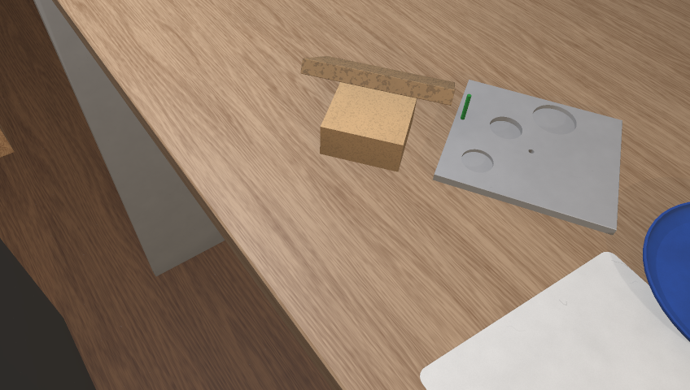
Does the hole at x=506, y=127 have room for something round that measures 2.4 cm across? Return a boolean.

true

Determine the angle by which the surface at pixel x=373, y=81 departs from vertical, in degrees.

33°

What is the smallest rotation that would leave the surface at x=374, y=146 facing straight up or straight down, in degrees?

90°

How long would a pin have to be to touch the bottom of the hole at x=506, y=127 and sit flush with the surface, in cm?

0.6 cm

